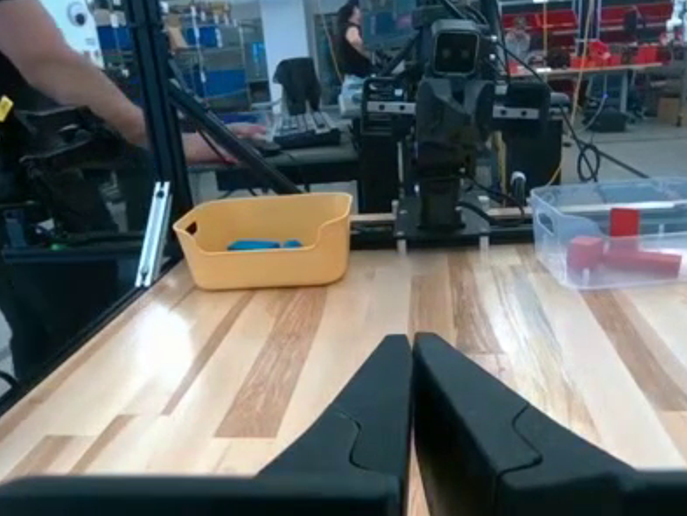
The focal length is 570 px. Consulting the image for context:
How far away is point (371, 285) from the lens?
0.650 metres

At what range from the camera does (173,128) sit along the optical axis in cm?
75.9

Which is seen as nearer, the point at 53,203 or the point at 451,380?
the point at 451,380

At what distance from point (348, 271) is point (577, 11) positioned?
4.649 meters

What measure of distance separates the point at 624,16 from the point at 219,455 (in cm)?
504.8

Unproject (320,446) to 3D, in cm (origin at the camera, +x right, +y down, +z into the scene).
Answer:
(-0.3, 2.1, 6.4)

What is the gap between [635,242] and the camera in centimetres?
58.6

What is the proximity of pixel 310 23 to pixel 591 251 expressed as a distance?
14.841ft

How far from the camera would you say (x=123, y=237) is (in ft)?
2.854

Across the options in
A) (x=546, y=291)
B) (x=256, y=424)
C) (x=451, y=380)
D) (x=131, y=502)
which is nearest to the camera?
(x=131, y=502)

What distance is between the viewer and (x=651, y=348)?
468 mm

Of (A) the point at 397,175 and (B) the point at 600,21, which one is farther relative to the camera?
(B) the point at 600,21

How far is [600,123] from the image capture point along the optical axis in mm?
4761

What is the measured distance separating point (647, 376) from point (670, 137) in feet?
17.046

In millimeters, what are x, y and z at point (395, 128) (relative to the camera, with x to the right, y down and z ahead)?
(105, -257, 1134)

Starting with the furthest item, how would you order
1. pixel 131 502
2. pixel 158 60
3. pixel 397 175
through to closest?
pixel 397 175 > pixel 158 60 > pixel 131 502

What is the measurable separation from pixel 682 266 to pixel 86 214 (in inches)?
31.70

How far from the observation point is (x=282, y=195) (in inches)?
30.42

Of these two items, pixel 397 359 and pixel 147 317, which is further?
pixel 147 317

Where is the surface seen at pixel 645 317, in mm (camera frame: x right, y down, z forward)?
(280, 55, 518)

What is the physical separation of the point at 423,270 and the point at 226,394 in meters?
0.308

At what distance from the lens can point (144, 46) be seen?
0.718 metres

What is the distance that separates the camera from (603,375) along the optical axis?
0.437 meters
